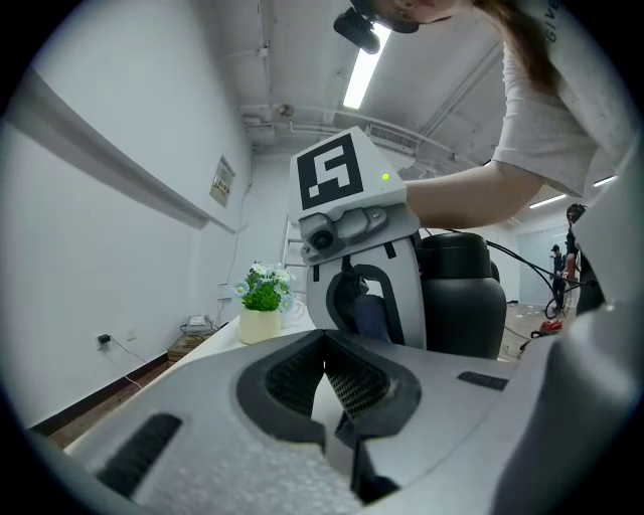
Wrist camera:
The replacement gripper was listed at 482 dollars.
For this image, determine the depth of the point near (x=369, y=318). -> 10.9 cm
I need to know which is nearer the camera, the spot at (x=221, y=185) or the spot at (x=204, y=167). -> The spot at (x=204, y=167)
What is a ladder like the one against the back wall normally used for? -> Climbing to reach high places
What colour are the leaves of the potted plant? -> The leaves are green.
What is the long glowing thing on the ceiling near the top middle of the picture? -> It is a ceiling light.
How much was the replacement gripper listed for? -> 482 dollars
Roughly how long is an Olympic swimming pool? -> 50 metres
